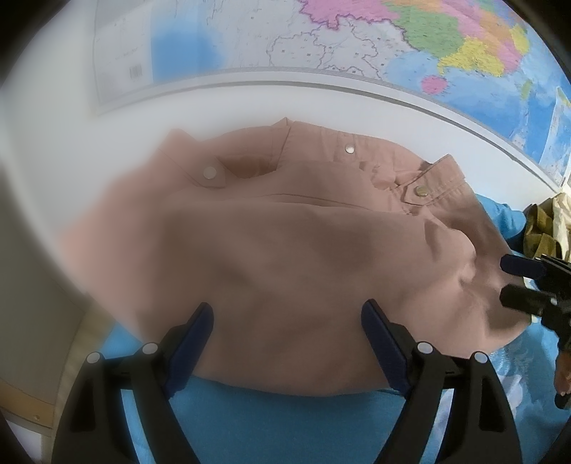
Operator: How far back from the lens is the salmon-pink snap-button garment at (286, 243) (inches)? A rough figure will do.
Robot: About 6 inches.
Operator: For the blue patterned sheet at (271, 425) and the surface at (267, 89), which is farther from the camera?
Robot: The surface at (267, 89).
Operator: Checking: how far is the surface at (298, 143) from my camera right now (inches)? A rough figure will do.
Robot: About 10 inches.
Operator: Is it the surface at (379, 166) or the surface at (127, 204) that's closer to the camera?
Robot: The surface at (127, 204).
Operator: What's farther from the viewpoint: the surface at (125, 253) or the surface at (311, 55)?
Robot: The surface at (311, 55).
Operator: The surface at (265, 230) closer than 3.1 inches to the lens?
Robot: No.
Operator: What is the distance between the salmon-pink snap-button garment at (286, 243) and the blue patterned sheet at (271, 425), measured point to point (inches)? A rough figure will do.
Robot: About 5 inches.
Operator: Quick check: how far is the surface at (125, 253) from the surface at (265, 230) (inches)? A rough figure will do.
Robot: About 5 inches.
